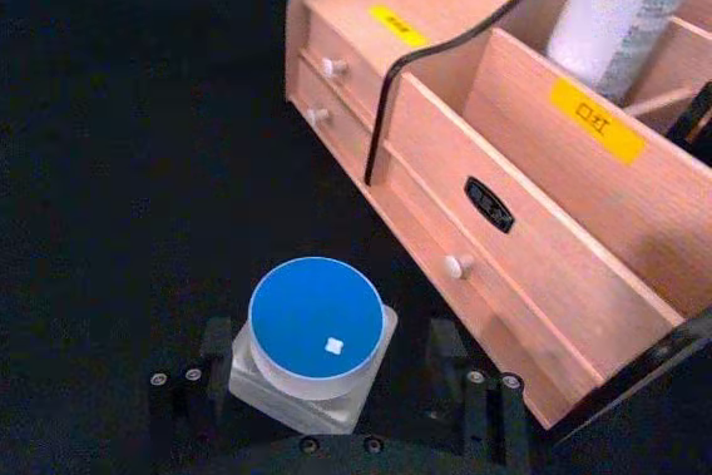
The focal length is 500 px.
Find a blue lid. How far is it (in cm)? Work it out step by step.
Pixel: (315, 308)
Edges: (250, 317), (382, 317)
Span in pixels = 382 − 250 = 132 px
Physical span ≈ 5.2 cm
Depth = focal length × physical span ÷ span in pixels = 500 × 5.2 ÷ 132 = 19.7 cm
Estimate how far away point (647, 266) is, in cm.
22.2
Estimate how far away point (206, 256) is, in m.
0.280
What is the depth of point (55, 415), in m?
0.216
